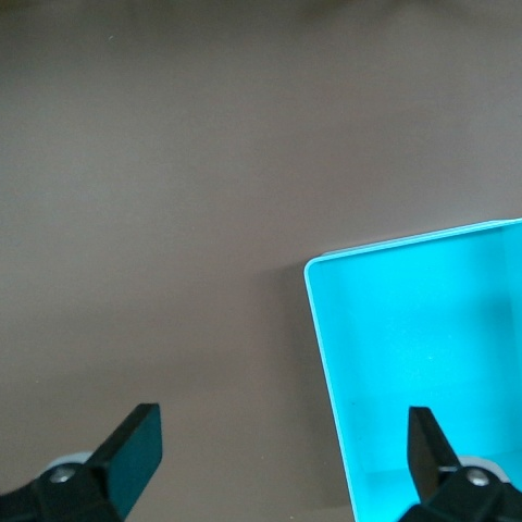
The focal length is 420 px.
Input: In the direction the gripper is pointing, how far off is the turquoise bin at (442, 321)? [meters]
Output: 0.348
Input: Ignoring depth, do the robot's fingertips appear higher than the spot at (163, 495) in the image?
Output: yes
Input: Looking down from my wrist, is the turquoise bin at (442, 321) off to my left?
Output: no
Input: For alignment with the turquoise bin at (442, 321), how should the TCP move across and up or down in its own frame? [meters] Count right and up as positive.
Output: 0.169, -0.053
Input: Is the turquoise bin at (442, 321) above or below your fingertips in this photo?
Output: above
